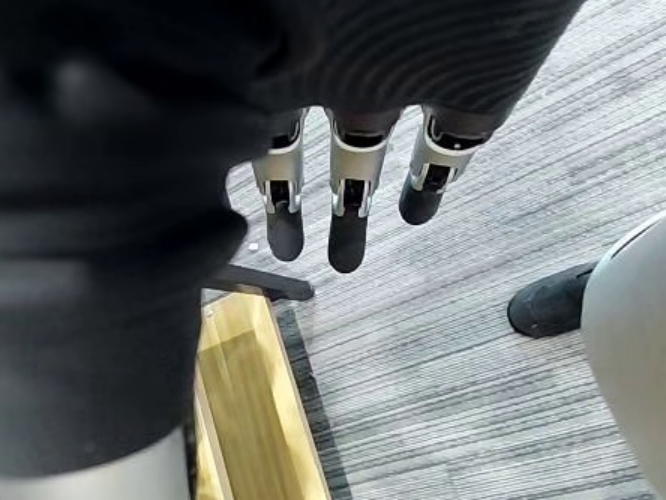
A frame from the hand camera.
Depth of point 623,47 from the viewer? 52.8 centimetres
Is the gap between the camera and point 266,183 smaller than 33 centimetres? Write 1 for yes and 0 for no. 1
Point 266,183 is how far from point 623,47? 54.2 centimetres
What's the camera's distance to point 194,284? 6.0 centimetres
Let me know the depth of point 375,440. 57.6 centimetres
